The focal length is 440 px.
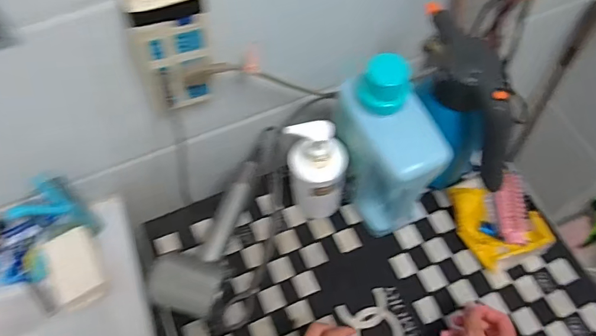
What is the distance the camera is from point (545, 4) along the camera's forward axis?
962mm

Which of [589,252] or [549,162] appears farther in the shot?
[589,252]

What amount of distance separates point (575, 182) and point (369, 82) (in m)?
1.07

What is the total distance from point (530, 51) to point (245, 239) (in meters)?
0.81

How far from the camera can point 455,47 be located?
1.792 ft

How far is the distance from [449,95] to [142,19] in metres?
0.37

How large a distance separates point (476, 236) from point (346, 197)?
0.667 ft

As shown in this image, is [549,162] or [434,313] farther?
[549,162]

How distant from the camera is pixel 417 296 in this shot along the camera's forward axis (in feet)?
2.14

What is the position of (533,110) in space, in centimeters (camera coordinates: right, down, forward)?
(59.9, -14.5, 112.6)

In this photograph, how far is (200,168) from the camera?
808mm

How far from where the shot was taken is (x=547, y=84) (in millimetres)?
1072

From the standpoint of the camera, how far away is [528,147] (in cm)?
134.3

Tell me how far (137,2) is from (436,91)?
36.4 centimetres

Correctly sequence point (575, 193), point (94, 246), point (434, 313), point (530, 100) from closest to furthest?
point (434, 313) < point (94, 246) < point (530, 100) < point (575, 193)

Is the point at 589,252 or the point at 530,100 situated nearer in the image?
the point at 530,100

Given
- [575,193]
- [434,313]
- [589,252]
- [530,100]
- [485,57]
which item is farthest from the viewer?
[589,252]

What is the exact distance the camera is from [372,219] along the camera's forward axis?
67.0 cm

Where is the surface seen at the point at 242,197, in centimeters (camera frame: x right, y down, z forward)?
(-8.7, 4.6, 70.2)

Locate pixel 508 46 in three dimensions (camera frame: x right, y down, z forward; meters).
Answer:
(0.340, -0.196, 0.711)

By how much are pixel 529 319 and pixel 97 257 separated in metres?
0.65

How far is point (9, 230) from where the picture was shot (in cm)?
74.2

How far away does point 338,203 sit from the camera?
0.72 meters
